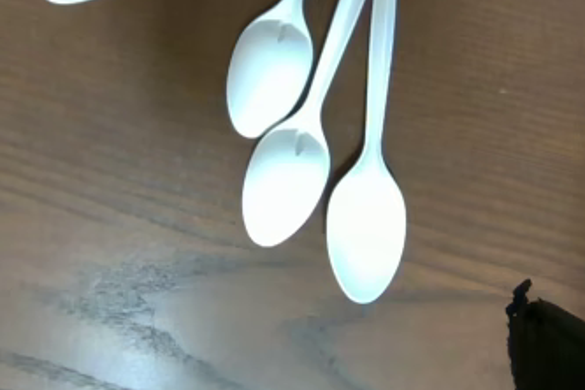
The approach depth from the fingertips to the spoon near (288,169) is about 164 millimeters.
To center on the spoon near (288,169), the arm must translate right.
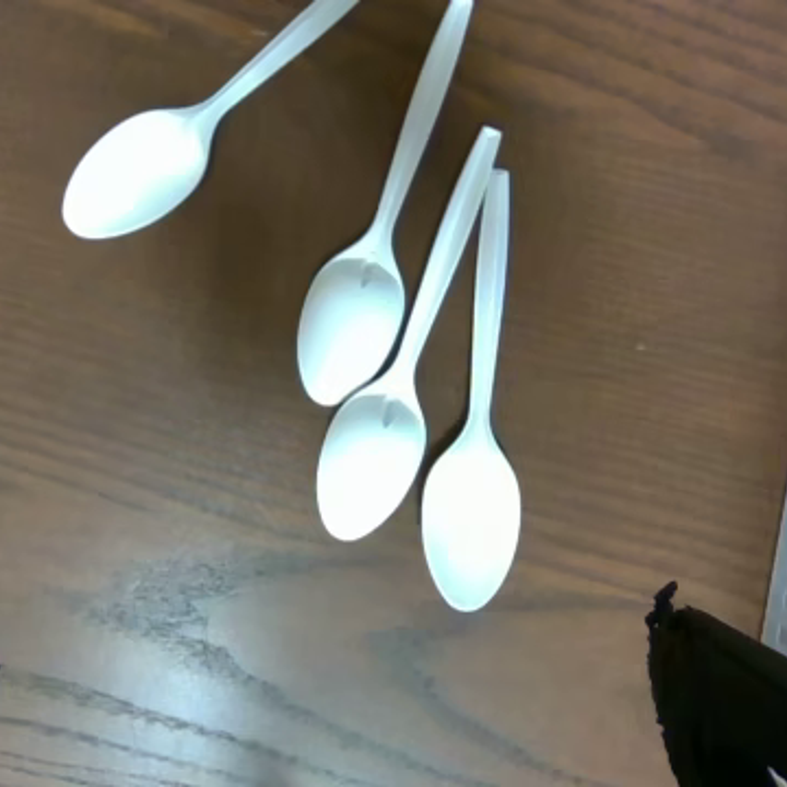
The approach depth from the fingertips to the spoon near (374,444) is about 164 millimeters.
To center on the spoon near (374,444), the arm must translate right.
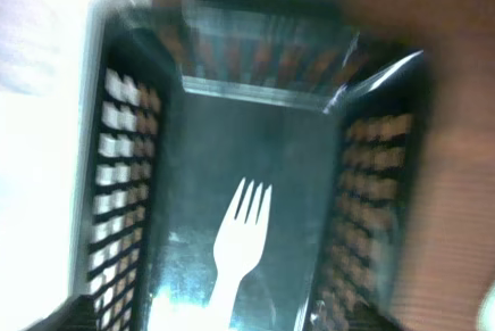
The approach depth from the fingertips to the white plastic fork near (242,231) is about 124 millimeters.
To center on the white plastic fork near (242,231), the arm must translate right.
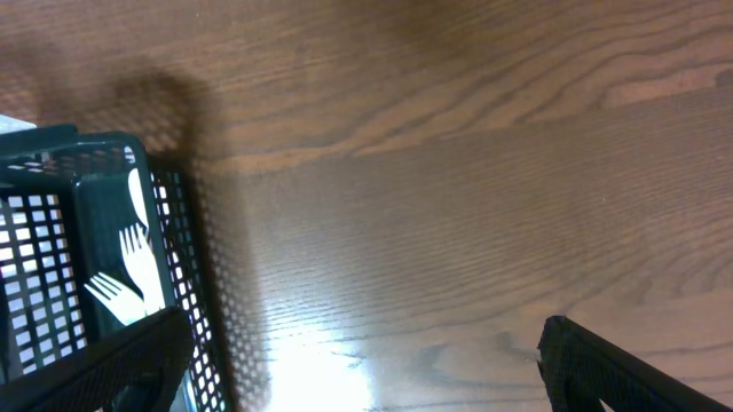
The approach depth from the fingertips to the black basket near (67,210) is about 209 millimeters.
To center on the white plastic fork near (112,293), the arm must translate left.
